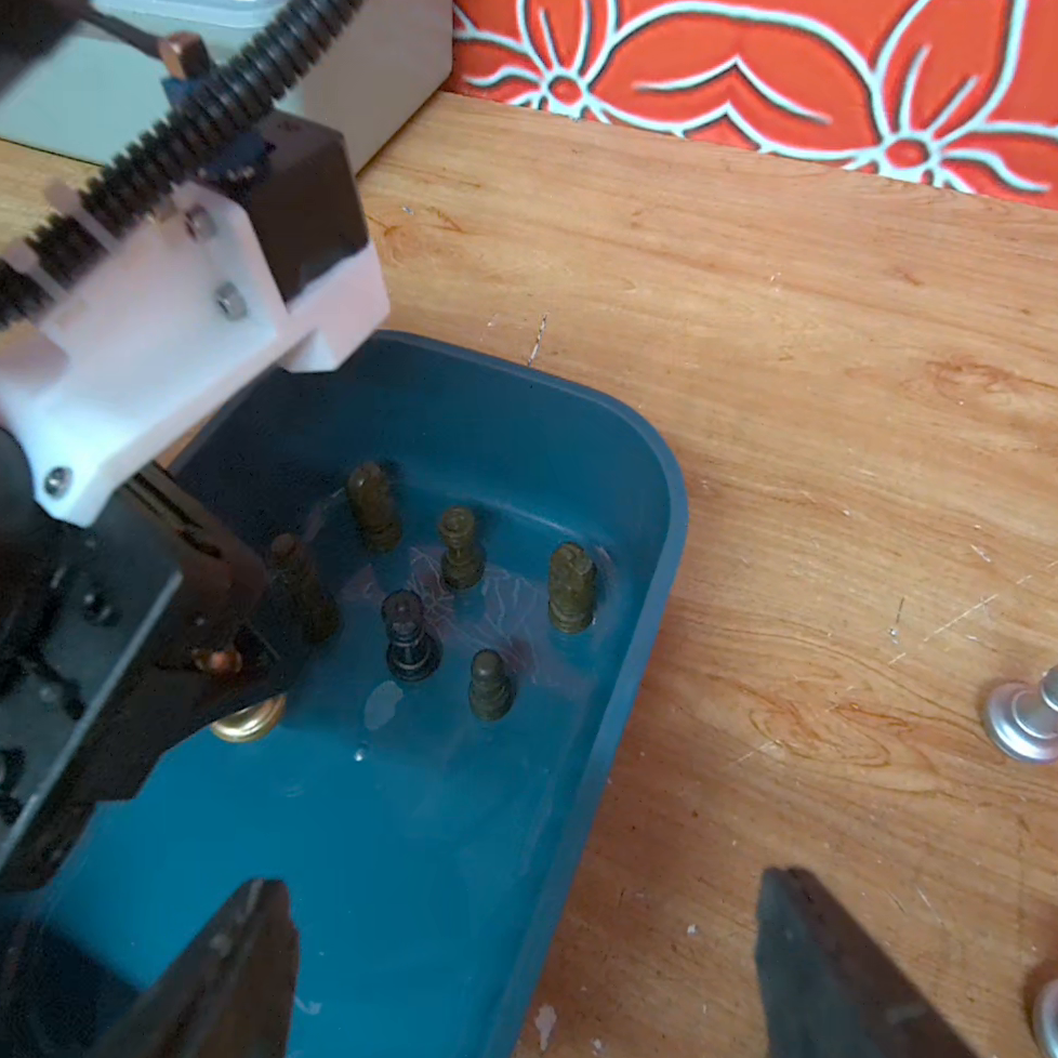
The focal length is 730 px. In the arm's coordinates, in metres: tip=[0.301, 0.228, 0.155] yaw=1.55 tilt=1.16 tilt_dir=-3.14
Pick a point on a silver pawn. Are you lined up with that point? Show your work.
Silver pawn: pixel (1033, 714)
Going straight down, the gripper lands at: (545, 1036)
Error right in the image: about 0.159 m
Error up in the image: about 0.081 m
Image right, in the arm's axes = (cos(yaw), sin(yaw)) = (cos(1.55), sin(1.55)) = (0.021, 1.000)
Image up, in the arm's axes = (-sin(yaw), cos(yaw)) = (-1.000, 0.021)
Move = error right * image right + error up * image up = 0.159 * (0.021, 1.000) + 0.081 * (-1.000, 0.021) = (-0.078, 0.161) m
Target = tip + move = (0.301, 0.228) + (-0.078, 0.161) = (0.223, 0.389) m
Distance to move = sqrt((-0.078)^2 + 0.161^2) = 0.179 m
Lined up (within 0.02 m)? 0.179 >= 0.02, so no
